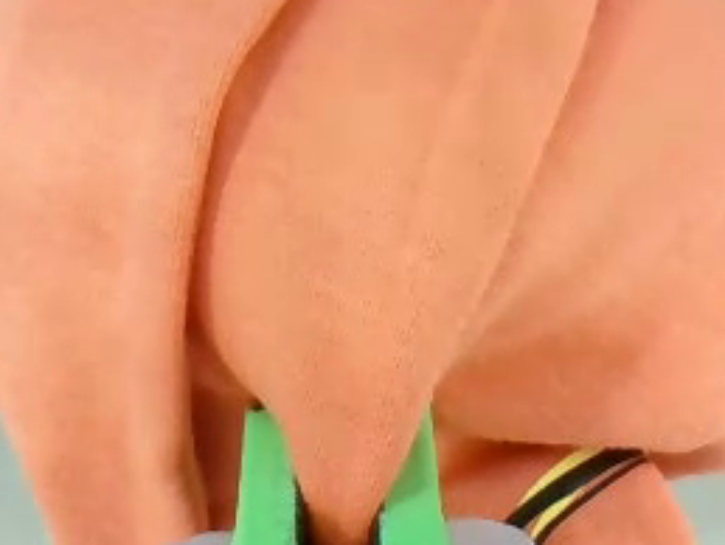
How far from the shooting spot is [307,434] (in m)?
0.13

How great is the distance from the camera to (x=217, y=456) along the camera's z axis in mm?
146

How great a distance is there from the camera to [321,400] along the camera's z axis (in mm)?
129

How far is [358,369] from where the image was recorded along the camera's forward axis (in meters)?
0.13
